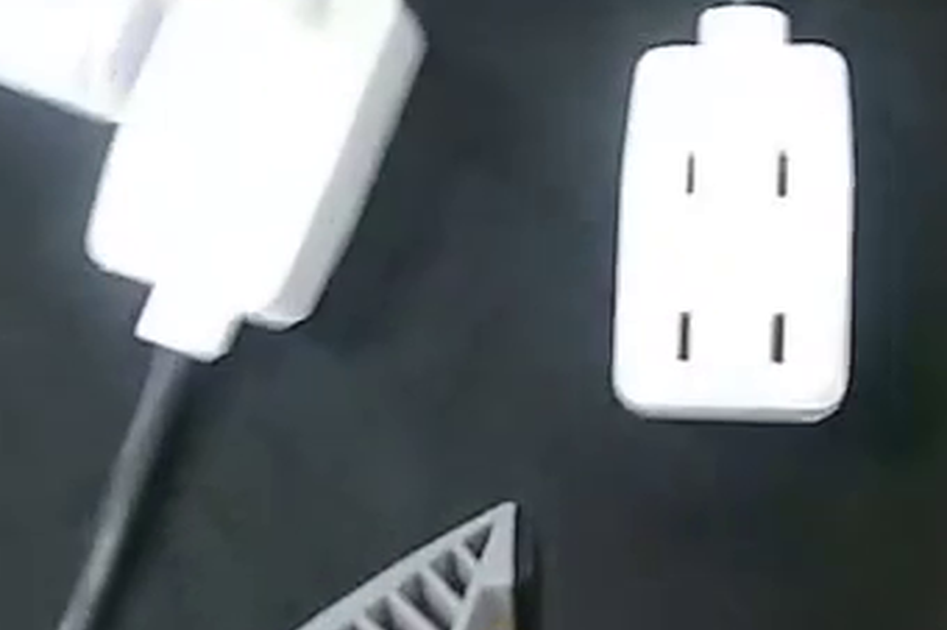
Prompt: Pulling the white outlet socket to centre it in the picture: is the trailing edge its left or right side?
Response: Right

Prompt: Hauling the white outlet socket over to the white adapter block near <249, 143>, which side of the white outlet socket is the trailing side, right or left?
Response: Right

